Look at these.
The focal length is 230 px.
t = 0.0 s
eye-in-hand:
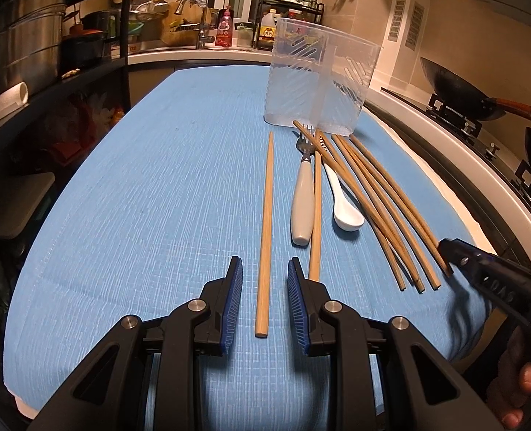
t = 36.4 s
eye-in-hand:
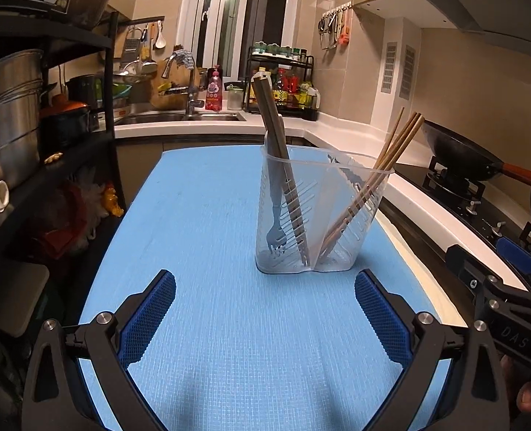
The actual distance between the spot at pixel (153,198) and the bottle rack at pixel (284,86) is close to 1110 millimeters.
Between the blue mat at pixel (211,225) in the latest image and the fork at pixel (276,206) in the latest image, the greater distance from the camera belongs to the blue mat.
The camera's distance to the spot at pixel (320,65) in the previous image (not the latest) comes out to 243 millimeters.
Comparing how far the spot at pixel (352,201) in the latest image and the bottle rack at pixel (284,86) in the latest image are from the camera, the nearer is the spot at pixel (352,201) in the latest image.
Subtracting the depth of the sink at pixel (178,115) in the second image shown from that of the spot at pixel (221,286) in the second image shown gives -855 millimeters.
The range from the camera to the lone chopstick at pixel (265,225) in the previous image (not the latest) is 158 millimeters.
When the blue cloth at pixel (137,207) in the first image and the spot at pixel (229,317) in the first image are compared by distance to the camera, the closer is the spot at pixel (229,317) in the first image.
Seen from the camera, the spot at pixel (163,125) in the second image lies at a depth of 781 millimeters.
